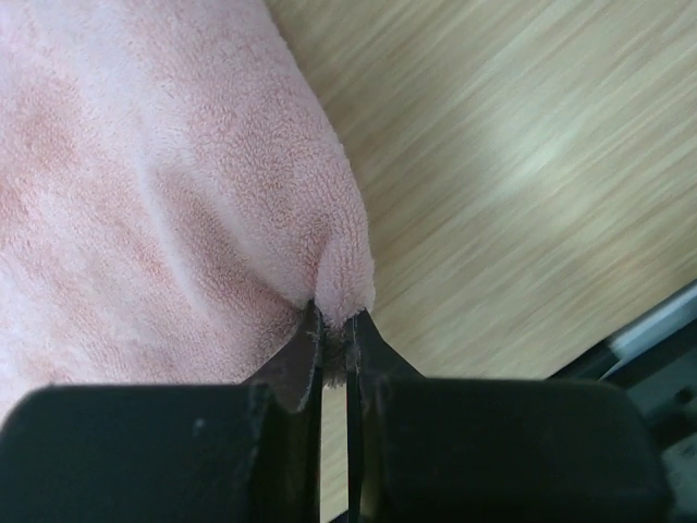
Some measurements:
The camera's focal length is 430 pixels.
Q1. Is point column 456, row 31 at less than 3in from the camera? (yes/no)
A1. no

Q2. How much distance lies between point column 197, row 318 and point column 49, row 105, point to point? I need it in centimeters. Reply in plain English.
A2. Measured point to point, point column 197, row 318 and point column 49, row 105 are 8.0cm apart.

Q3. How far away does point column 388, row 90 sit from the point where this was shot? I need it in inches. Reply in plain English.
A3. From the viewpoint of this photo, point column 388, row 90 is 5.5in away.

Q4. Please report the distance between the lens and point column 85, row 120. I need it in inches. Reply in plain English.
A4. The estimated depth of point column 85, row 120 from the camera is 5.1in.

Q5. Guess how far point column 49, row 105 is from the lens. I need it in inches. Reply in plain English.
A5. Point column 49, row 105 is at a depth of 5.1in.

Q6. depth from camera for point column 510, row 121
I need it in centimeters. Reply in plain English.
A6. Point column 510, row 121 appears at a camera distance of 13.9cm.

